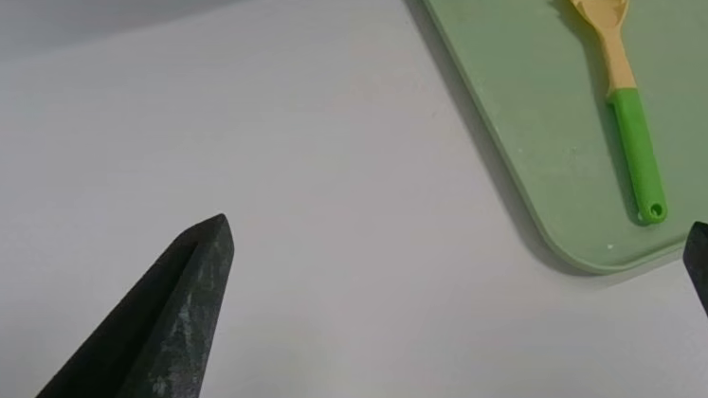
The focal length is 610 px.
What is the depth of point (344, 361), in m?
0.282
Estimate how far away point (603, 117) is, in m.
0.336
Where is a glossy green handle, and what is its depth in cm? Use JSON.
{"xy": [623, 99], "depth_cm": 32.6}
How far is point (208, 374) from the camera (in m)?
0.275
